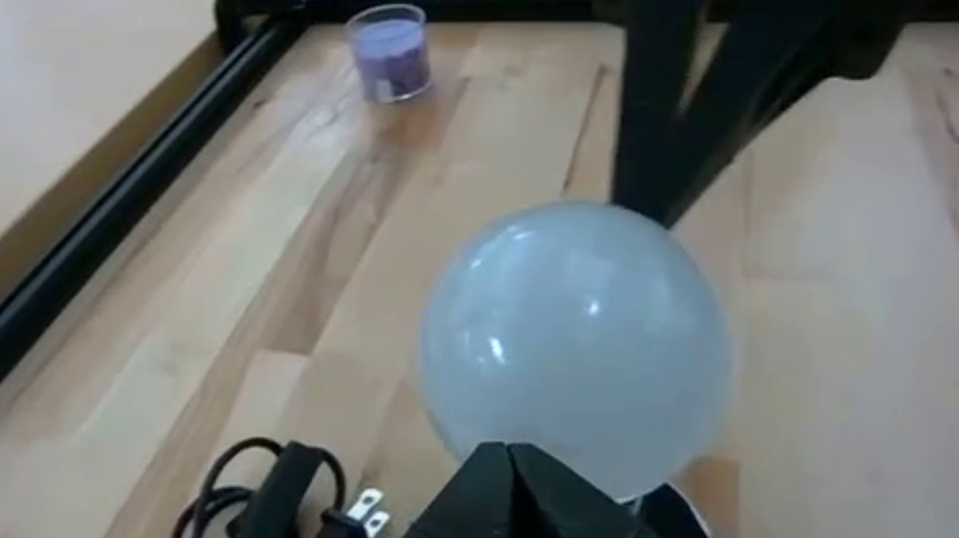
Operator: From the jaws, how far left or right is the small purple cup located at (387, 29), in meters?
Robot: 0.052 meters left
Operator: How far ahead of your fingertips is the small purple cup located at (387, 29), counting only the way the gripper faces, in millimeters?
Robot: around 382 millimeters
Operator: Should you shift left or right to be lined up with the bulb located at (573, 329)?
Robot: right
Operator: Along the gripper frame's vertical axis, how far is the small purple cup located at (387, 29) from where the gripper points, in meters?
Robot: 0.108 meters up
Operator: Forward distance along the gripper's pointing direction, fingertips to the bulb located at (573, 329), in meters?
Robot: around 0.018 meters
